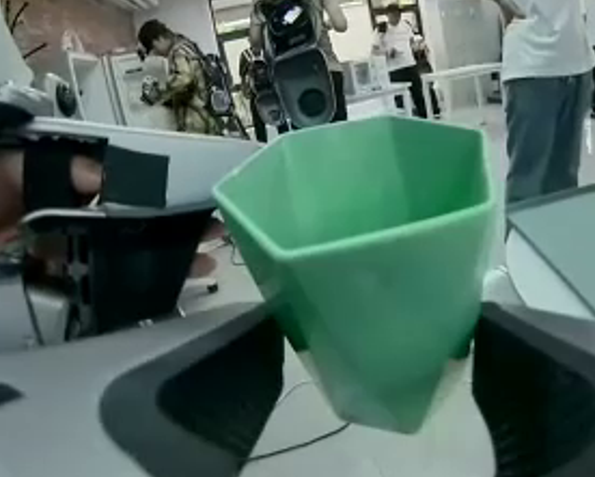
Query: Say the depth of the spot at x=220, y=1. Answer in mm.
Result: approx. 3932 mm
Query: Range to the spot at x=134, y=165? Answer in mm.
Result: approx. 125 mm
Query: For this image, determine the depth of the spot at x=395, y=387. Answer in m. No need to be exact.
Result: approx. 0.10 m
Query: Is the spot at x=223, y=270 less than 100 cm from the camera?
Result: no
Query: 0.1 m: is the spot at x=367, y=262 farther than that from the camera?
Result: no
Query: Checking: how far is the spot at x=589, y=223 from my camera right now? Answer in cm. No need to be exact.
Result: approx. 41 cm
